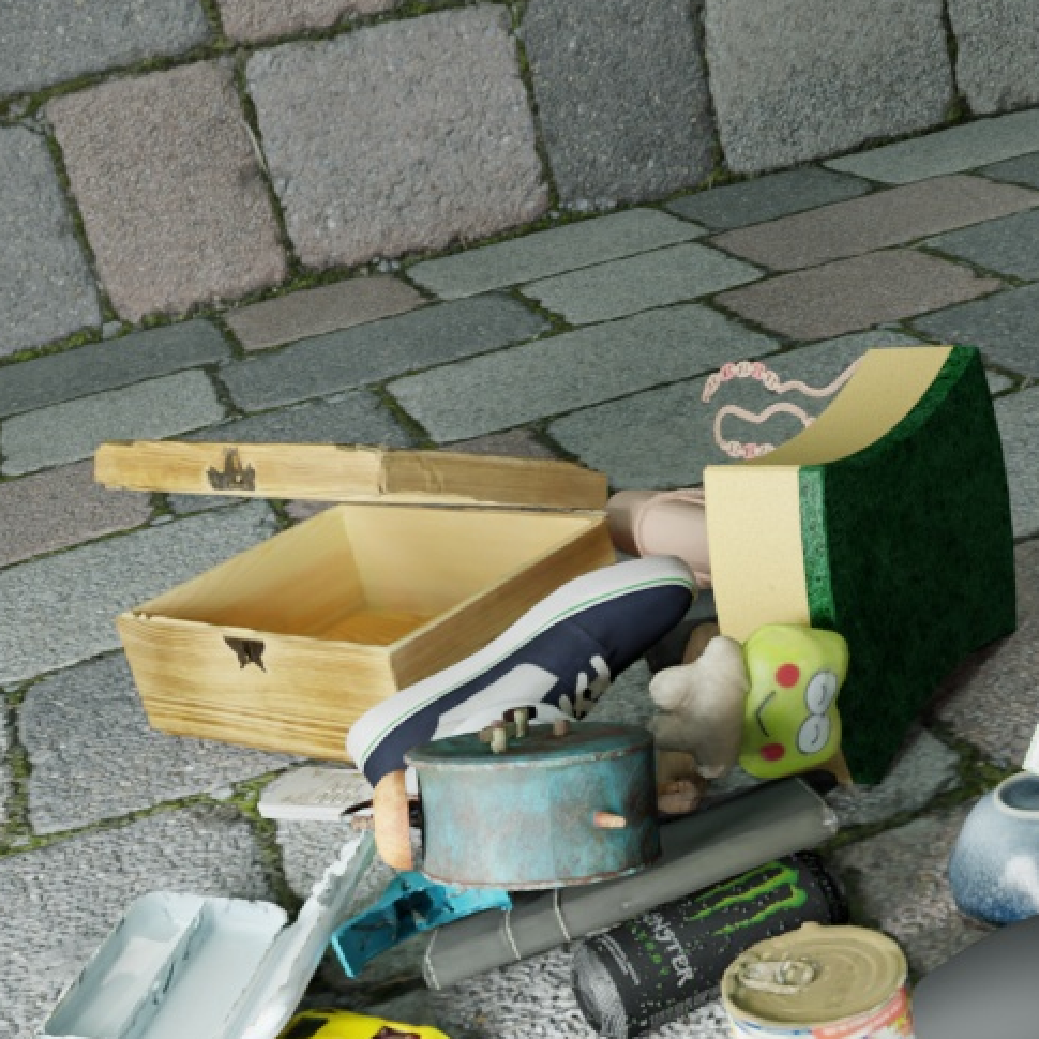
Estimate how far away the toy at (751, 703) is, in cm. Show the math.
Opposite edges: (650, 683), (845, 683)
Real size across the view ≈ 10.5 cm
Size in the image = 845 − 650 = 195 px
Focal length ≈ 1970 px
Depth = focal length × real size ÷ size in the image = 1970 × 10.5 ÷ 195 = 106.1 cm
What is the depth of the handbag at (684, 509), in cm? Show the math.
Opposite edges: (862, 357), (704, 585)
Real size across the view ≈ 20.1 cm
Size in the image = √((862 − 704)² + (585 − 357)²) = 277 px
Depth = focal length × real size ÷ size in the image = 1970 × 20.1 ÷ 277 = 142.9 cm
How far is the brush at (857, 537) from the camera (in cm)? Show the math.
Opposite edges: (873, 349), (873, 783)
Real size across the view ≈ 26.2 cm
Size in the image = 783 − 349 = 434 px
Depth = focal length × real size ÷ size in the image = 1970 × 26.2 ÷ 434 = 118.9 cm
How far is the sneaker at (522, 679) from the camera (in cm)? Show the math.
Opposite edges: (368, 781), (693, 574)
Real size across the view ≈ 23.2 cm
Size in the image = √((693 − 368)² + (781 − 574)²) = 385 px
Depth = focal length × real size ÷ size in the image = 1970 × 23.2 ÷ 385 = 118.7 cm
